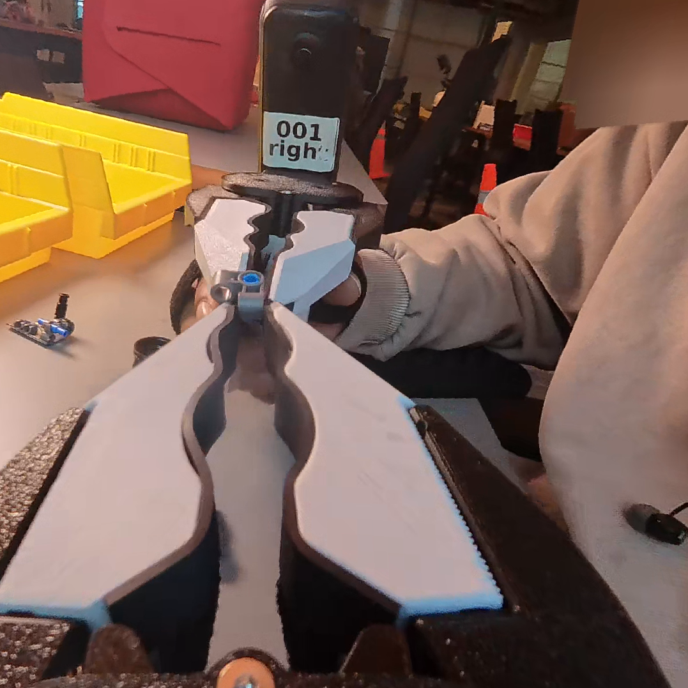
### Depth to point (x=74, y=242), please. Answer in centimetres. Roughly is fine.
47 cm

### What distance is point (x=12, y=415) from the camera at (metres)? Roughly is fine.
0.26 m

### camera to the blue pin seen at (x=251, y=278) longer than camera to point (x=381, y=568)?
yes

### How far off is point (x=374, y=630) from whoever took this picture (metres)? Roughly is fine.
0.06 m

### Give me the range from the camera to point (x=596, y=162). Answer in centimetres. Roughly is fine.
38 cm

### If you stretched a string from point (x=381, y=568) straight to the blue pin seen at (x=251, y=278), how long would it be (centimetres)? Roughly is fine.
10 cm

